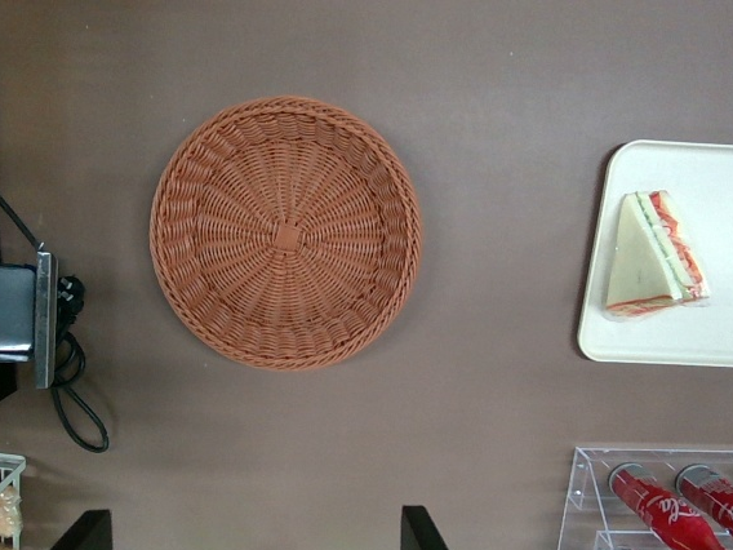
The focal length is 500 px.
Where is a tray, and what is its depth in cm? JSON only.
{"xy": [701, 173], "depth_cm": 58.1}
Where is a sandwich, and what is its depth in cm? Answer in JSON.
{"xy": [657, 276], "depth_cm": 53.1}
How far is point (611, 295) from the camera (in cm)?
60.0
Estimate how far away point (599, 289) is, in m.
0.611
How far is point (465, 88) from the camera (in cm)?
55.6
